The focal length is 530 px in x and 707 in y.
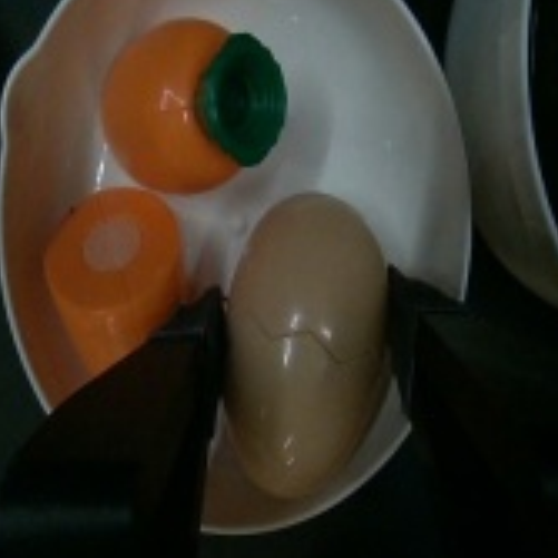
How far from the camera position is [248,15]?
0.446ft

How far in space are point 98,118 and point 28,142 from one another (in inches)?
0.81

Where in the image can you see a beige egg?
(312, 329)

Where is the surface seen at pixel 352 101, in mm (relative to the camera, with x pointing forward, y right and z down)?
(145, 20, -37)

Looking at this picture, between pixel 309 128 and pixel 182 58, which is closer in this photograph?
pixel 182 58

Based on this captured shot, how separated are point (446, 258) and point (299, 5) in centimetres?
6.4

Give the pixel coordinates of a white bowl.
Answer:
(95, 5)

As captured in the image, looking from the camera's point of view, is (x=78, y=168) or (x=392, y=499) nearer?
(x=78, y=168)

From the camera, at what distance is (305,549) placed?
0.557ft

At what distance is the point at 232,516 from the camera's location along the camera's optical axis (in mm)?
136

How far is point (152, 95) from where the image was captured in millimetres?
117

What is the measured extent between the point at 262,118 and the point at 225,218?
0.037m

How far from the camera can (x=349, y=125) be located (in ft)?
0.482

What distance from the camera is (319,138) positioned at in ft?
0.484

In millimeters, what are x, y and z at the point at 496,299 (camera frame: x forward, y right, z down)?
(170, 70, 5)

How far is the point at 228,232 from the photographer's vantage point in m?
0.148

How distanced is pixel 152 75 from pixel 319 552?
121 mm

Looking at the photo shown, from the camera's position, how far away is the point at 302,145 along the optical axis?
147 millimetres
